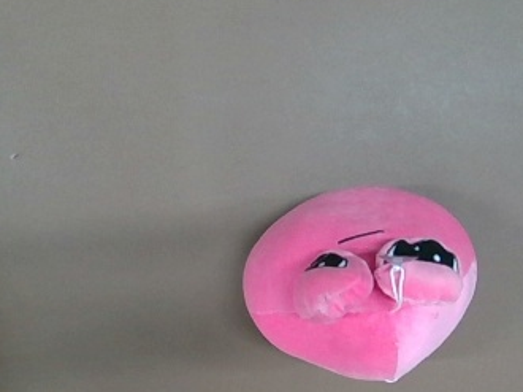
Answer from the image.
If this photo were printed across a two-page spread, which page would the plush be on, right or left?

right

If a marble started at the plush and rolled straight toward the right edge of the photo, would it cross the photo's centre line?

no

